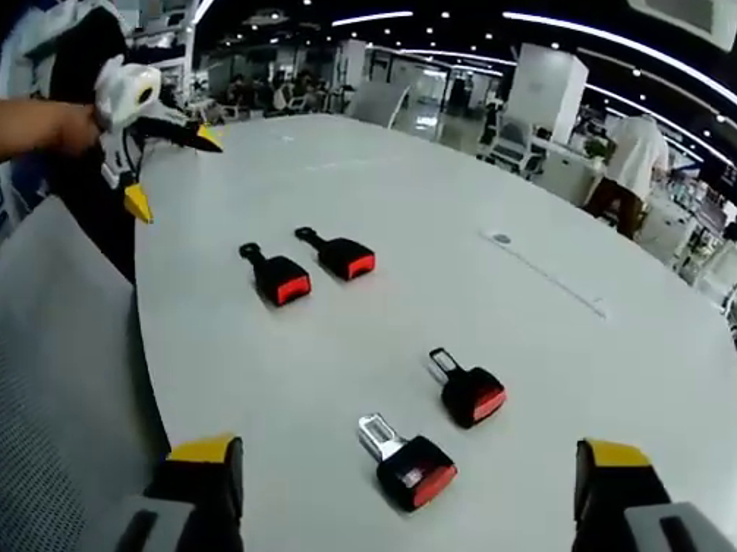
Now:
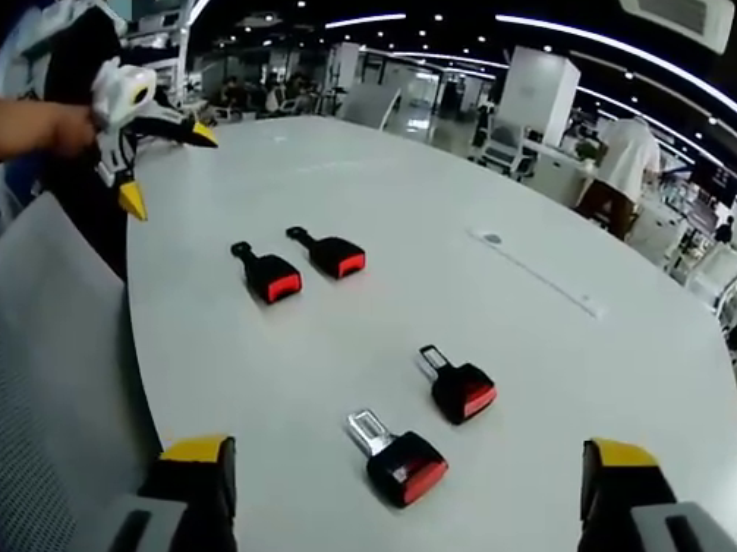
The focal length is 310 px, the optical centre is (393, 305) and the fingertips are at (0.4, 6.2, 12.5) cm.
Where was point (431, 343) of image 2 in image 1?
[441, 346]
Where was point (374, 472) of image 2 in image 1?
[384, 476]
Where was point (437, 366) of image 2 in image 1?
[447, 370]
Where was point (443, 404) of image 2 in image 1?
[452, 408]
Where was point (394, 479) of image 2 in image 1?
[403, 484]
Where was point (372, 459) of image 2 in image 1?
[382, 463]
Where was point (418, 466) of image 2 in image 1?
[427, 470]
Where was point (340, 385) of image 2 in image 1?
[349, 388]
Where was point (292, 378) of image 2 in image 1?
[302, 382]
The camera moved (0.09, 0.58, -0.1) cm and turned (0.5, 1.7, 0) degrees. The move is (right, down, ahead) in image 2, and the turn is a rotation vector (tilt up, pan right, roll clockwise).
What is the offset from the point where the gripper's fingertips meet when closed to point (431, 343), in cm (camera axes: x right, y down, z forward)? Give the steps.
In image 1: (441, 346)
Lens distortion: small
With the camera's turn undone = (441, 346) rotated by (-0.5, -1.7, 0) degrees = (432, 349)
Disparity in y = 349 - 343 = 6 px, too small to triangulate
Depth by eye ≈ 34.2 cm
Right of the camera = (x - centre x) · depth / focal length = (431 - 393) · 34.2 / 310 = 4.2 cm
Down from the camera = (y - centre y) · depth / focal length = (343 - 305) · 34.2 / 310 = 4.2 cm
Offset = (right, down, depth) - fingertips = (4.2, 4.2, 34.2) - (0.4, 6.2, 12.5) = (3.8, -2.0, 21.7) cm
Would closing now pinch that exact spot? no
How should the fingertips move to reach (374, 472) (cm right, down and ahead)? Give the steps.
In image 1: (384, 476)
Lens distortion: too large to triangulate
Depth by eye ≈ 20.7 cm
Right of the camera ≈ -1.4 cm
Down from the camera ≈ 12.5 cm
Offset = (right, down, depth) - fingertips = (-1.4, 12.5, 20.7) - (0.4, 6.2, 12.5) = (-1.8, 6.3, 8.2) cm
Would closing now pinch that exact spot? no
